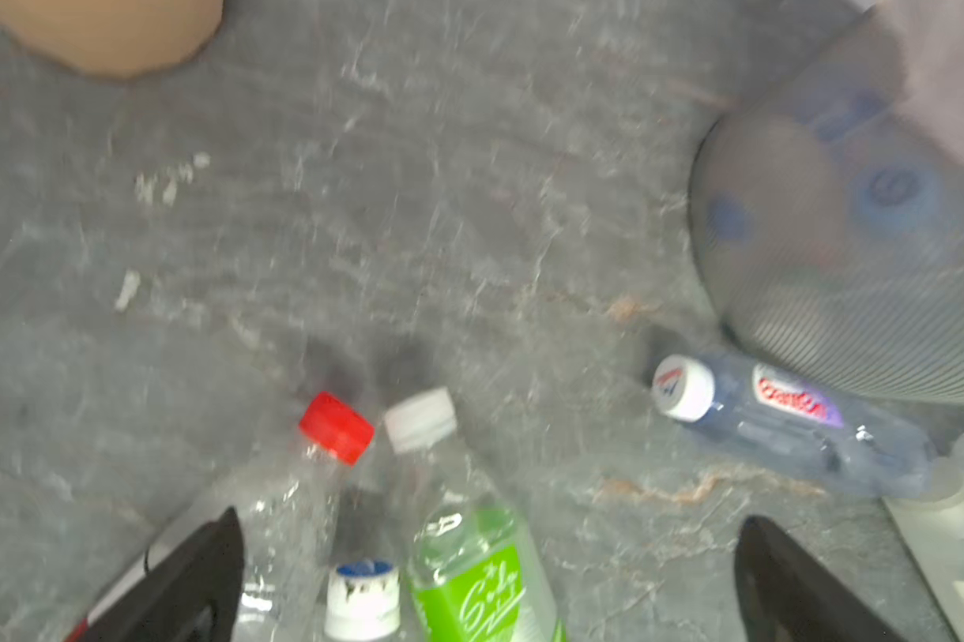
(1) If you listed the objects in the order a Hebrew reader scans a line, which comes first, the green-label bottle @ [477, 604] or the red-capped bottle @ [293, 516]?
Solution: The green-label bottle
(2) With left and right reversed by mistake, which of the green-label bottle @ [477, 604] or the red-capped bottle @ [293, 516] would be picked as 'the one on the left'?
Solution: The green-label bottle
